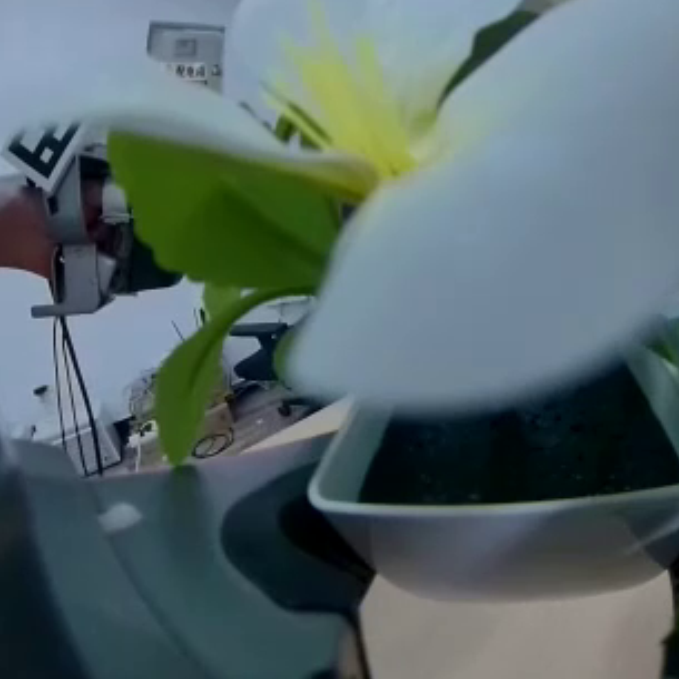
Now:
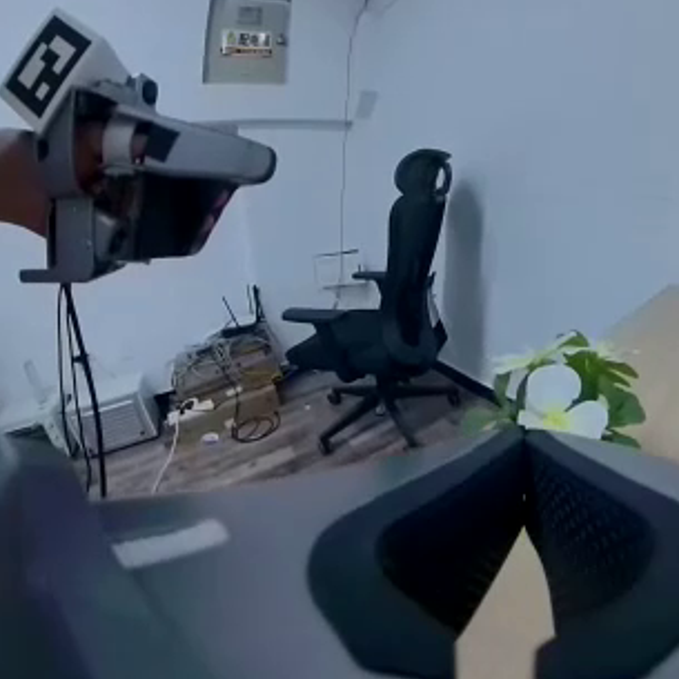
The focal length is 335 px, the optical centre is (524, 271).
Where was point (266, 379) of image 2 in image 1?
[218, 398]
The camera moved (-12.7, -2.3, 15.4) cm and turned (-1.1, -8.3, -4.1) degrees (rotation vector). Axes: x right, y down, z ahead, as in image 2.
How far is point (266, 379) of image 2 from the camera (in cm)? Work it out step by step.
Same point in image 1: (218, 398)
Lens distortion: too large to triangulate
Depth ≈ 144.8 cm
